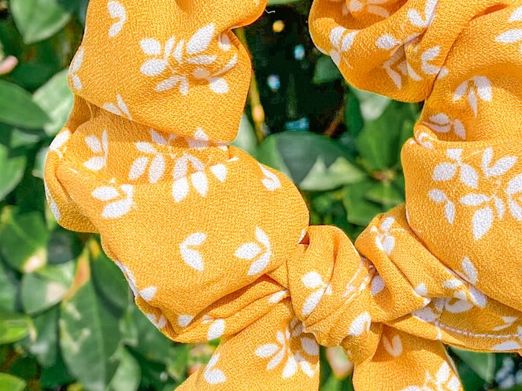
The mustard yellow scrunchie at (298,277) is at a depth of 200 mm.
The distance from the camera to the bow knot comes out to 199 mm.
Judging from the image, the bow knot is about 26 mm long.
